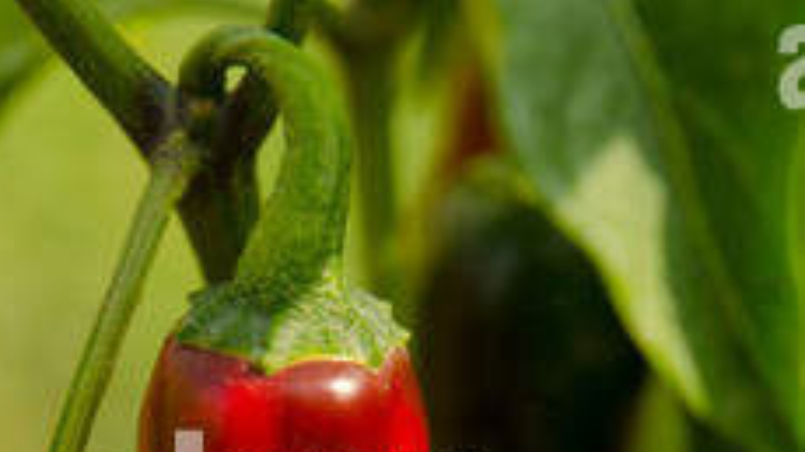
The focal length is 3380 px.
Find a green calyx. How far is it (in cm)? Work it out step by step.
Pixel: (288, 226)
Endpoints: (267, 33), (306, 359)
Span in pixels = √((306 − 267)² + (359 − 33)²) = 328 px
True span ≈ 3.0 cm
Depth = focal length × true span ÷ span in pixels = 3380 × 3.0 ÷ 328 = 30.9 cm
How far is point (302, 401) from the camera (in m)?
0.310
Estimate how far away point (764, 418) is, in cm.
33.0
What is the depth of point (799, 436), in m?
0.330
